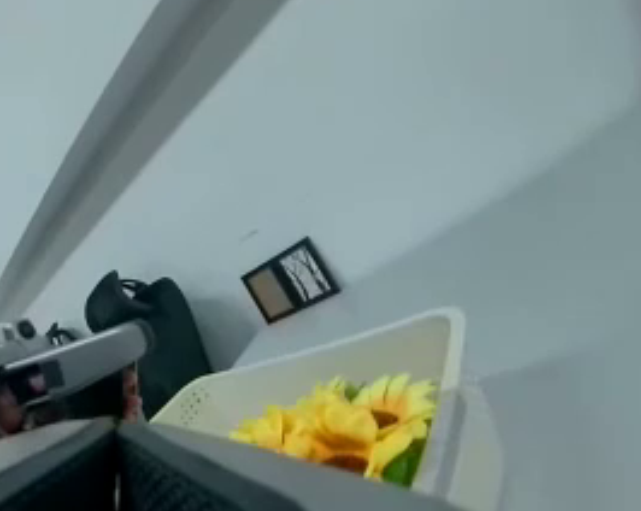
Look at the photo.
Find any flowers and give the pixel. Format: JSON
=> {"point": [336, 427]}
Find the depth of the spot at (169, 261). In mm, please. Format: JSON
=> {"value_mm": 1057}
